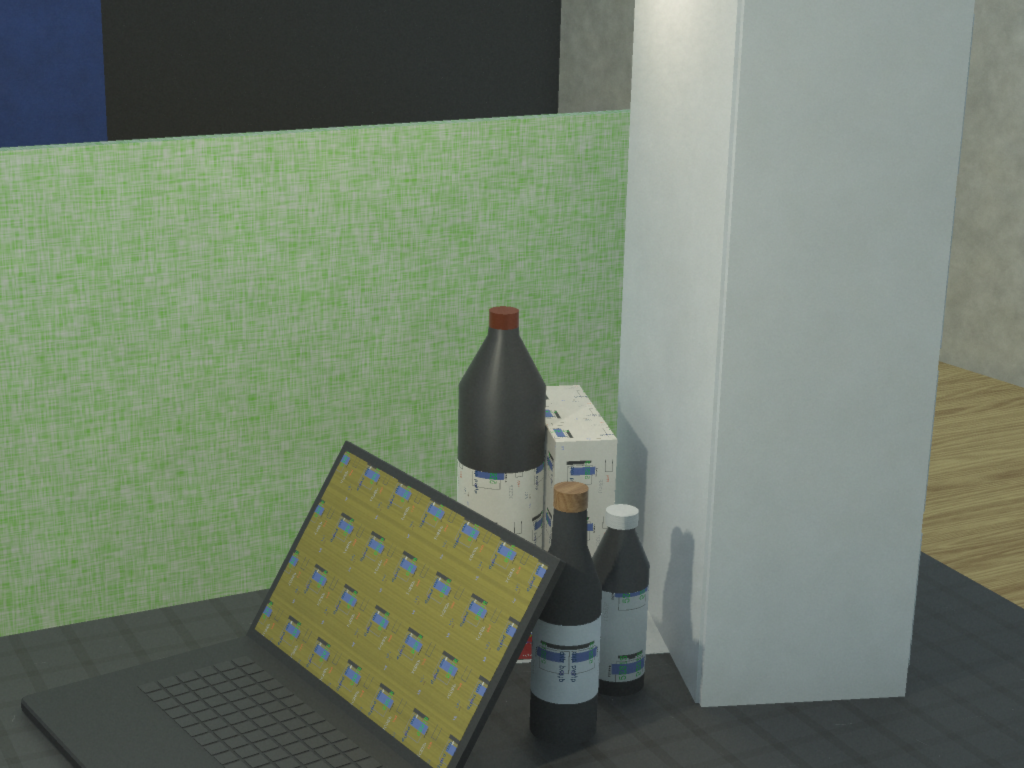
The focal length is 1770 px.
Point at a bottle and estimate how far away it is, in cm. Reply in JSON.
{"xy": [568, 631], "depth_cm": 152.3}
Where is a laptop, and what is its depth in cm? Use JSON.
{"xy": [334, 646], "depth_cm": 162.3}
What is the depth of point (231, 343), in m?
2.126
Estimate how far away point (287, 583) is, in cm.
170.8
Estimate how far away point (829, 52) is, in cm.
145.6
